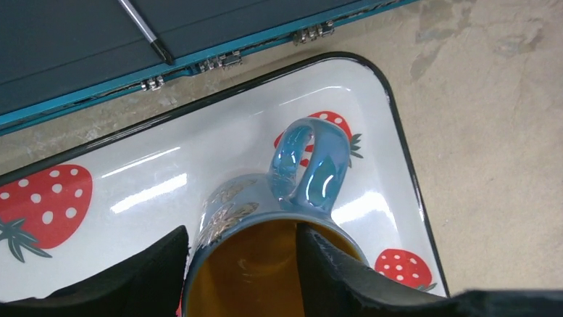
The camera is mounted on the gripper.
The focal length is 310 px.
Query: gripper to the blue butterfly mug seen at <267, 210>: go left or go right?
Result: right
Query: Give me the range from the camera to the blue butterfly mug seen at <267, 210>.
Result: about 13.1 cm
